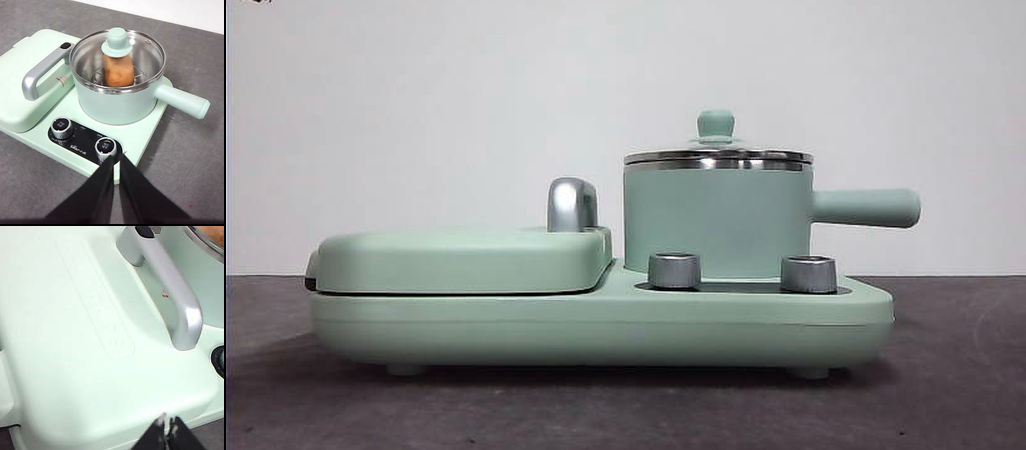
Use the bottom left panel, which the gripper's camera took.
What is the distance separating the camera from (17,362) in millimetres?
275

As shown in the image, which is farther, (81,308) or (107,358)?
(81,308)

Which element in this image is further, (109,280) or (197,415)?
(109,280)

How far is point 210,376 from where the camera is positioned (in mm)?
312

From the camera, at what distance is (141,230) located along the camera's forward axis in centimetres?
35.4

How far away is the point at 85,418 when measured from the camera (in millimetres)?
258

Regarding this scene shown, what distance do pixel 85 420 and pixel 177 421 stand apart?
0.15 meters

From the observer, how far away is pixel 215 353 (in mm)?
369

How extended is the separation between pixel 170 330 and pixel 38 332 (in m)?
0.11

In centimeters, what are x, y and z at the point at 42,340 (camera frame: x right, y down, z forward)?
(-5.3, 0.2, 29.0)

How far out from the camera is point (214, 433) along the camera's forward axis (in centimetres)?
37.7

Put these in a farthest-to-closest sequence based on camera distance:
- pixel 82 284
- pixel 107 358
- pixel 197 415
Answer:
pixel 82 284, pixel 197 415, pixel 107 358

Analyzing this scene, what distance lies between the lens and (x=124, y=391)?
0.916ft

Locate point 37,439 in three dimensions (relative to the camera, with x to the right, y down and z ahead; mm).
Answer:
(-49, 67, 252)

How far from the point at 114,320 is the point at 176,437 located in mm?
227

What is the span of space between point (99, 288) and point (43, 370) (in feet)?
0.35

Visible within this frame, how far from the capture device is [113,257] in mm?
382

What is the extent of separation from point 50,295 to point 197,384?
14.6 cm

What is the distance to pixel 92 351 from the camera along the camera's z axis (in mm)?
295

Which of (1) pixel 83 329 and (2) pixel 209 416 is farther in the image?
(2) pixel 209 416

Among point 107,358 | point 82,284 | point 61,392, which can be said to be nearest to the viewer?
point 61,392

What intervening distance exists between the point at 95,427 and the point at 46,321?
0.320 feet

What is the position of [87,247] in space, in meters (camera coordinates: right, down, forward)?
(-0.024, -0.093, 0.381)
